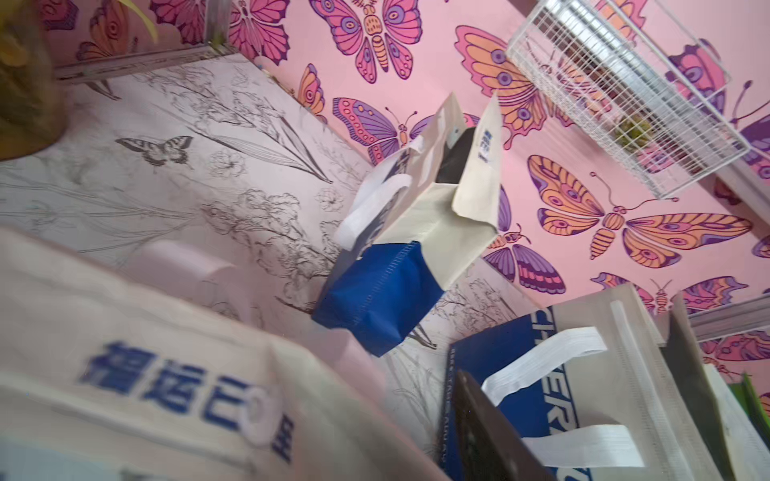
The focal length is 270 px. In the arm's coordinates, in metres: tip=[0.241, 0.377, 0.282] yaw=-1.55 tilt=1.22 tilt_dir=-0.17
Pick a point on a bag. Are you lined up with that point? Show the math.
Bag: at (418, 227)
Going straight down, the gripper lands at: (257, 451)
Error right in the picture ≈ 0.065 m
Error up in the picture ≈ 0.143 m
Picture right, in the arm's axes = (cos(yaw), sin(yaw)) = (cos(-1.55), sin(-1.55)) = (0.021, -1.000)
Picture up, in the arm's axes = (-sin(yaw), cos(yaw)) = (1.000, 0.021)
Move = error right * picture right + error up * picture up = 0.065 * (0.021, -1.000) + 0.143 * (1.000, 0.021) = (0.144, -0.062) m
Target = tip + move = (0.241, 0.377) + (0.144, -0.062) = (0.385, 0.315) m
Length of the move = sqrt(0.144^2 + (-0.062)^2) = 0.157 m
Lined up (within 0.02 m)? 0.157 >= 0.02, so no
